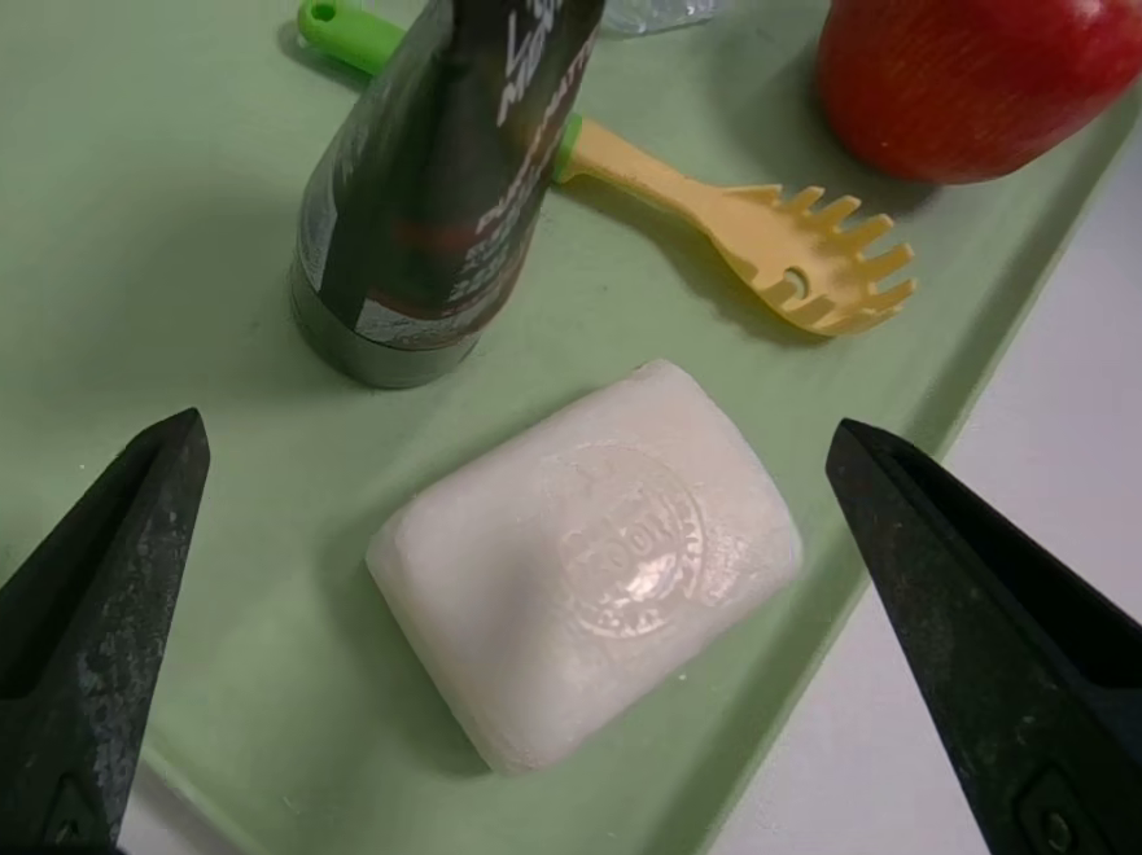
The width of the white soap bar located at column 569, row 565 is 58mm.
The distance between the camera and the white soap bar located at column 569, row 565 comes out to 168mm.
